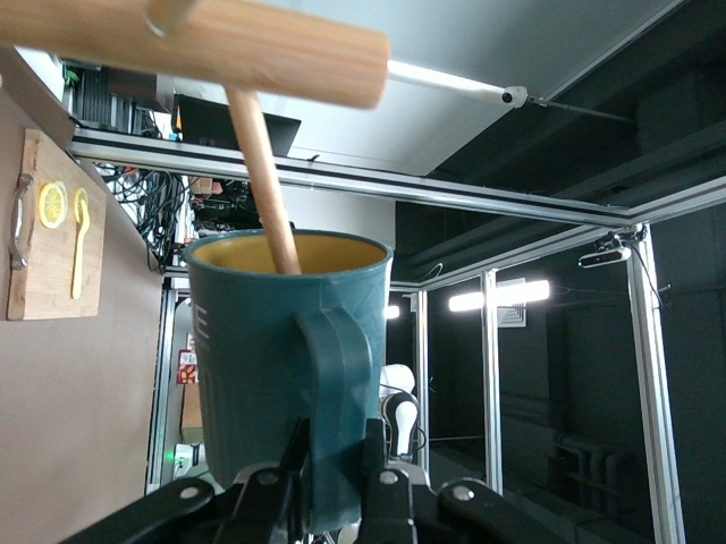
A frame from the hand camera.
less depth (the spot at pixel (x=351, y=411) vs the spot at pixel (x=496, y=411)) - the spot at pixel (x=351, y=411)
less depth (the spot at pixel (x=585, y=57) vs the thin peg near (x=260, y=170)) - the thin peg near (x=260, y=170)
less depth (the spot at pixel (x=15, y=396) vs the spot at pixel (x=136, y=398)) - the spot at pixel (x=15, y=396)
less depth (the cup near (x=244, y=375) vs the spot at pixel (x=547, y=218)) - the cup near (x=244, y=375)
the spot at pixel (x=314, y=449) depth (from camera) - 0.128 meters
